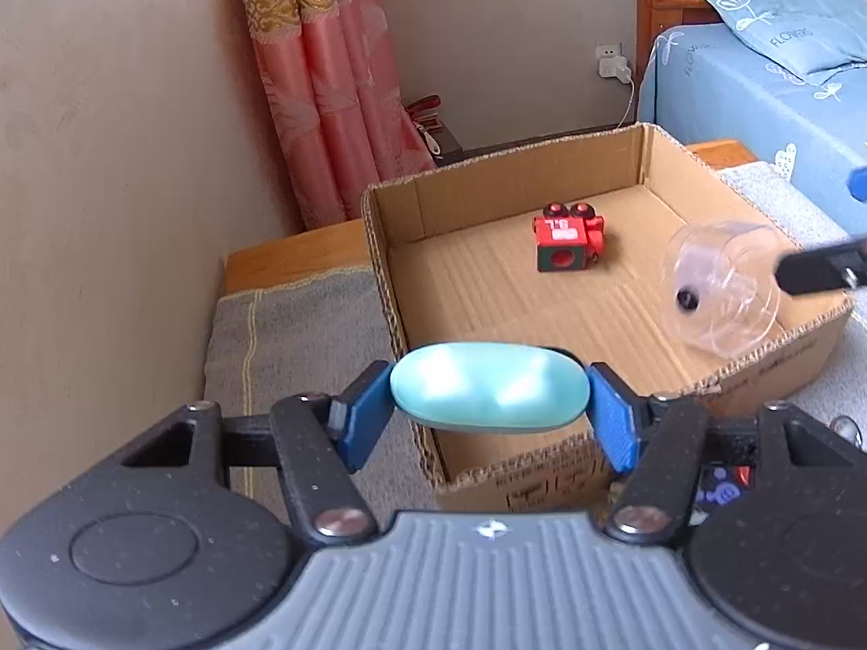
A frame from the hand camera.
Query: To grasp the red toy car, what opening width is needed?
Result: 2.0 in
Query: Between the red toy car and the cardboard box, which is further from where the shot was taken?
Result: the cardboard box
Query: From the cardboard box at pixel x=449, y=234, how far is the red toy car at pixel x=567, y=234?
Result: 4.2 in
